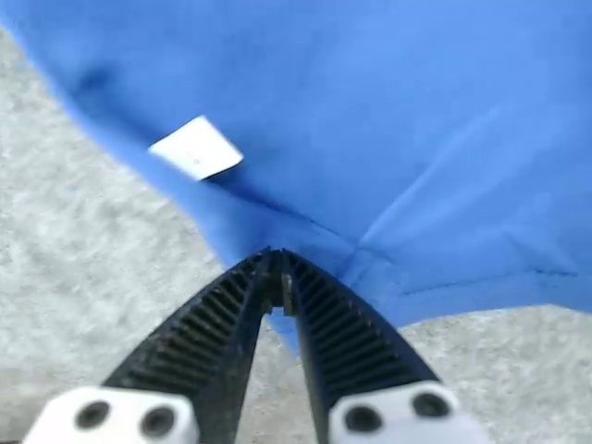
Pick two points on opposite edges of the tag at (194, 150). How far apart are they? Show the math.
Actual size ≈ 1.8 cm
Edges: (180, 128), (211, 176)
Size in pixels = sqrt((211 - 180)^2 + (176 - 128)^2) = 57 px
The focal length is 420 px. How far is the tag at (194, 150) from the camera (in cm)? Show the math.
Depth = focal length * actual size / size in pixels = 420 * 1.8 / 57 = 13.3 cm
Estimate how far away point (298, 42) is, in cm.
11.8
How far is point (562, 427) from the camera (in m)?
0.188
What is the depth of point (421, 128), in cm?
12.6
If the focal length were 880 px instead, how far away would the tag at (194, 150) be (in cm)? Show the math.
Depth = focal length * actual size / size in pixels = 880 * 1.8 / 57 = 27.8 cm
